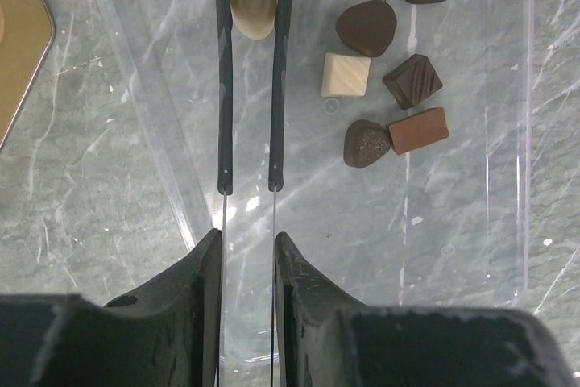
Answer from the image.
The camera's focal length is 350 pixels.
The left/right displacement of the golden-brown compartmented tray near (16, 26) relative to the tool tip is 13 cm to the left.
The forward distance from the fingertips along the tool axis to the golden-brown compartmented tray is 10 cm.
